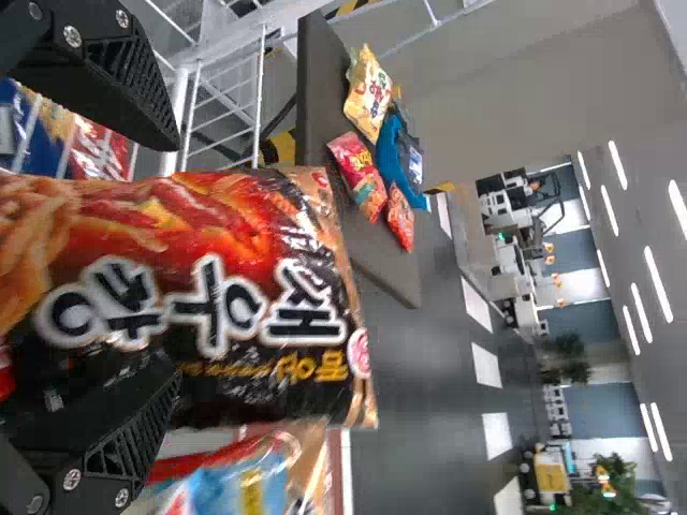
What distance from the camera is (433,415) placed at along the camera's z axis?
3.732 m

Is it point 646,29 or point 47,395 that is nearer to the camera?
point 47,395

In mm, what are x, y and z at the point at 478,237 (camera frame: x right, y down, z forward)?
(2058, -276, 6706)

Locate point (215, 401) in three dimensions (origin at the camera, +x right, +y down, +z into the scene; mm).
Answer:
(-60, 67, 191)

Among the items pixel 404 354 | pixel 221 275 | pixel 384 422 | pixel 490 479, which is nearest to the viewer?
pixel 221 275

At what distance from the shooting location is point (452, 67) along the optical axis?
159.4cm

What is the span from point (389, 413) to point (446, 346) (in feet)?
5.912

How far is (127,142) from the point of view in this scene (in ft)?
1.099

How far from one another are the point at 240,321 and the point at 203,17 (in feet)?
6.586

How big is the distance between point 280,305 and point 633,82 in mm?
1943

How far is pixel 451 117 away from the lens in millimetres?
1783

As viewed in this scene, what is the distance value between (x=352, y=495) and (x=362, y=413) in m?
2.431

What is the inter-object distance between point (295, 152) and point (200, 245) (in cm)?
84.5

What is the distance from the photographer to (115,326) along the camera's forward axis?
0.181 m

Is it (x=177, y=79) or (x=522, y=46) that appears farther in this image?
(x=522, y=46)

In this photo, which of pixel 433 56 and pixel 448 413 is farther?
pixel 448 413

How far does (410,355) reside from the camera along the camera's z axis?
361.9cm

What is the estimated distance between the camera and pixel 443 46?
62.42 inches

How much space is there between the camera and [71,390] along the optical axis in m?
0.169

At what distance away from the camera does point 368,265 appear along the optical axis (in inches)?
46.18

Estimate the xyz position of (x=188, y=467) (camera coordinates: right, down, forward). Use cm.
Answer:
(-7.0, 9.3, 18.4)

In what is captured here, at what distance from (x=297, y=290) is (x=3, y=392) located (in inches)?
4.93

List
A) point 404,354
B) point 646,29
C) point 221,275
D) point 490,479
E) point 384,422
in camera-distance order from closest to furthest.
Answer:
point 221,275, point 646,29, point 384,422, point 404,354, point 490,479
